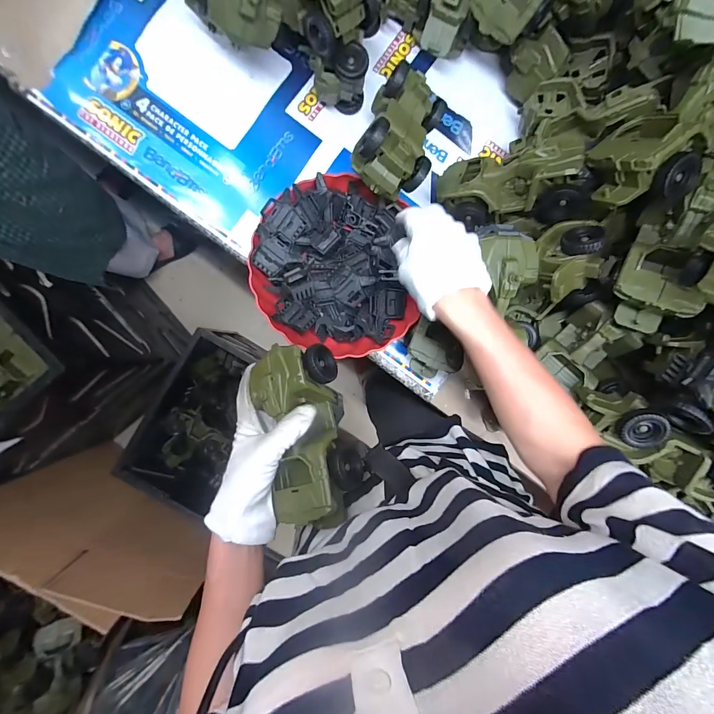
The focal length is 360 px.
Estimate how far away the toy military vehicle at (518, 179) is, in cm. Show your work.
Endpoints: (433, 200), (585, 149)
Physical size ≈ 20.7 cm
Apparent size = √((585 - 433)² + (200 - 149)²) = 160 px
Depth = focal length · physical size / apparent size = 360 · 20.7 / 160 = 46.6 cm
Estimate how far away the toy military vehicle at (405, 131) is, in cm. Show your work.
Endpoints: (424, 75), (374, 194)
Physical size ≈ 16.5 cm
Apparent size = √((424 - 374)² + (194 - 75)²) = 129 px
Depth = focal length · physical size / apparent size = 360 · 16.5 / 129 = 46.0 cm
